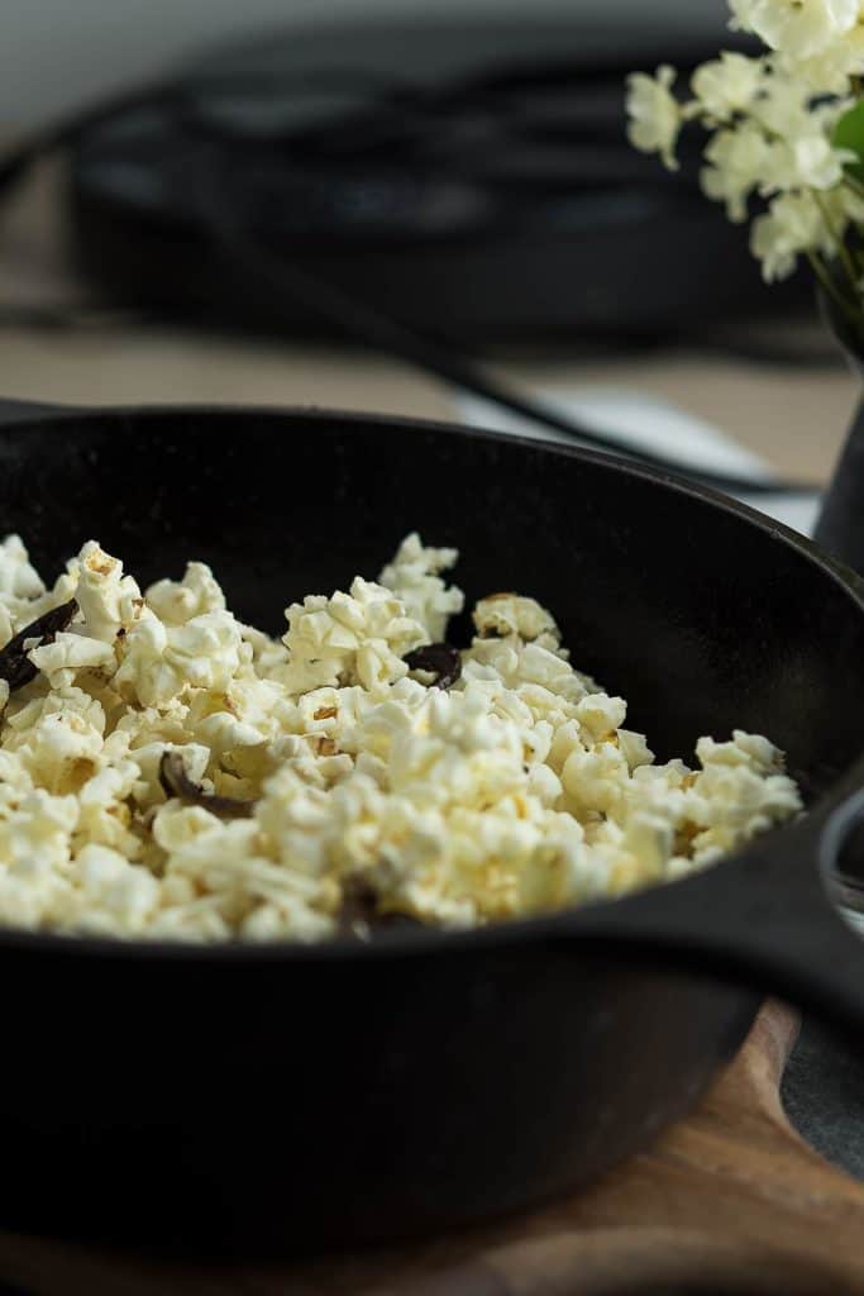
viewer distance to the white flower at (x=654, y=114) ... 0.872 m
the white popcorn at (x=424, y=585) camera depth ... 0.788 m
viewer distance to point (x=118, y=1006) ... 0.578 m
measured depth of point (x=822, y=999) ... 0.570 m
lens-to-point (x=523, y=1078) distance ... 0.601 m
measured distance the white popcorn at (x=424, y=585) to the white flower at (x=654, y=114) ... 0.185 m
